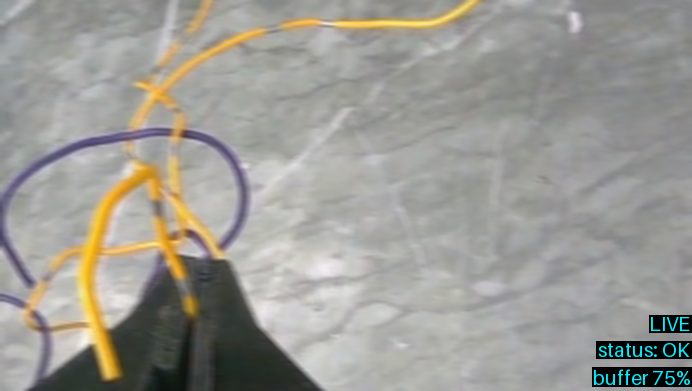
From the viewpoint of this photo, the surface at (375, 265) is 11 in away.
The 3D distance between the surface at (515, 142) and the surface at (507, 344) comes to 3 in.
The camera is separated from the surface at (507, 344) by 11 in.
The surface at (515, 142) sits 11 in from the camera.
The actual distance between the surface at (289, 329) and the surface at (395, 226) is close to 2 in.
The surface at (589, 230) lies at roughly 11 in from the camera.
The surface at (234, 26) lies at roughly 12 in from the camera.
